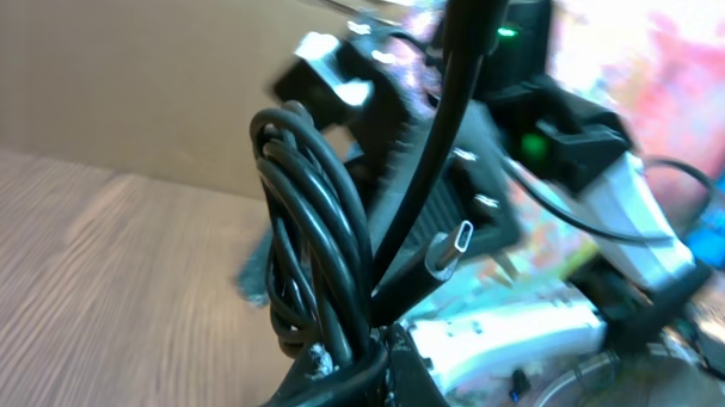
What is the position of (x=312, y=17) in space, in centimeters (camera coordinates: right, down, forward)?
(-9.3, -34.6, 72.0)

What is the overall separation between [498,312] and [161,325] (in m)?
0.422

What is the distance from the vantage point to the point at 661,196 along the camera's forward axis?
1.211 m

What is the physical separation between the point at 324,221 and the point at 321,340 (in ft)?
0.087

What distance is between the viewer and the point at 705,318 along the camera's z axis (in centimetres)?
125.1

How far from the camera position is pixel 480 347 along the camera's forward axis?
381mm

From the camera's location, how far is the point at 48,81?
0.677 metres

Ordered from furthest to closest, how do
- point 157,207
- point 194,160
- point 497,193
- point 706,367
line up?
point 706,367
point 194,160
point 157,207
point 497,193

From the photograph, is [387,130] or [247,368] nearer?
[387,130]

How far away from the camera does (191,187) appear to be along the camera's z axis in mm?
827

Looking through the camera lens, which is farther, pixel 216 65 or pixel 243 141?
pixel 243 141

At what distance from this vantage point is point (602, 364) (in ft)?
3.827

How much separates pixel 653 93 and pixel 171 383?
4.119 ft

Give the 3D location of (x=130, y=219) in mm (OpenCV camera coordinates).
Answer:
(-397, 27, 667)

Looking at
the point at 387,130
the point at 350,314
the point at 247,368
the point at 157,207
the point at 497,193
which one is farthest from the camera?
the point at 157,207

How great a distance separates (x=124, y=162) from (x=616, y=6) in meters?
1.122

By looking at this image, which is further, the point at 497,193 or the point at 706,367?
the point at 706,367

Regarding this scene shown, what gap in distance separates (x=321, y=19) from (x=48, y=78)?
0.488 meters

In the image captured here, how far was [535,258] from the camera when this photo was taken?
1239mm

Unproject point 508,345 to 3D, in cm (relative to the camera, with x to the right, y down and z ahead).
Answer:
(14.6, 14.2, 38.4)

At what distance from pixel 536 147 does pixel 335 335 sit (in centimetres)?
23.6

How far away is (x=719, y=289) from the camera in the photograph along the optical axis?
146.1cm

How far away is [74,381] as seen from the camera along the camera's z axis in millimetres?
412
